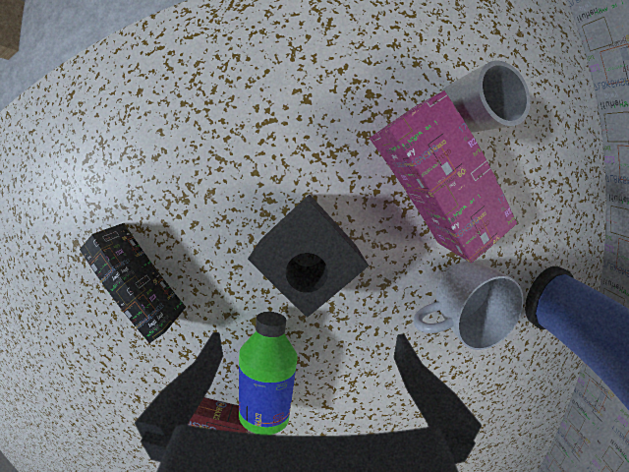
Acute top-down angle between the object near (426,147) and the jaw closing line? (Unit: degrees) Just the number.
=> 52
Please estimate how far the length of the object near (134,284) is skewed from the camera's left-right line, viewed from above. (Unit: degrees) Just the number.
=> 55
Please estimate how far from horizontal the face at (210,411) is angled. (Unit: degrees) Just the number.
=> 90
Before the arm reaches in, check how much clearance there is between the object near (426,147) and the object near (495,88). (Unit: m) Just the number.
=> 0.018
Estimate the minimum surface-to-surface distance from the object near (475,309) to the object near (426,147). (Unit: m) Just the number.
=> 0.030
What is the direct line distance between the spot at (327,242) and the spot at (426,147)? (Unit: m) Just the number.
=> 0.106
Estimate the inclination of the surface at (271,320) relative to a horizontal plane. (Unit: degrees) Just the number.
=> 90
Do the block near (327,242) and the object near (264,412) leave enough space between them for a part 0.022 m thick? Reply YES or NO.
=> YES.
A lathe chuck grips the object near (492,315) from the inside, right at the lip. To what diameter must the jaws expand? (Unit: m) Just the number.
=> 0.078
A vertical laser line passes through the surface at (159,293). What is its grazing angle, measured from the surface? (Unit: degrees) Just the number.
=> 0
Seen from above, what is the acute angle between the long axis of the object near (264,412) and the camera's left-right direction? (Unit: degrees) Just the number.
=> 82
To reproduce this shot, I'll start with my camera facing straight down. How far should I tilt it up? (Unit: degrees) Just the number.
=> 13
